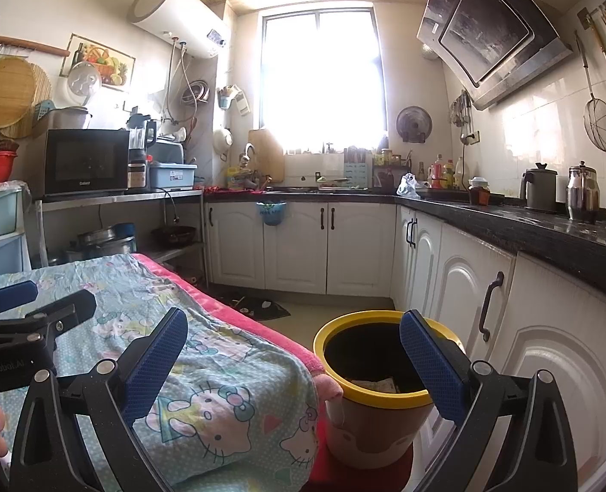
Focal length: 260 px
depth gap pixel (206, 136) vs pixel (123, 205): 0.5 m
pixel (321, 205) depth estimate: 1.6 m
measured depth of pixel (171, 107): 1.7 m
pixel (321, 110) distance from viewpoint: 2.0 m
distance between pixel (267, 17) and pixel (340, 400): 3.1 m
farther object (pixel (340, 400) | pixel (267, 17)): pixel (267, 17)
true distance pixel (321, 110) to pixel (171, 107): 1.2 m
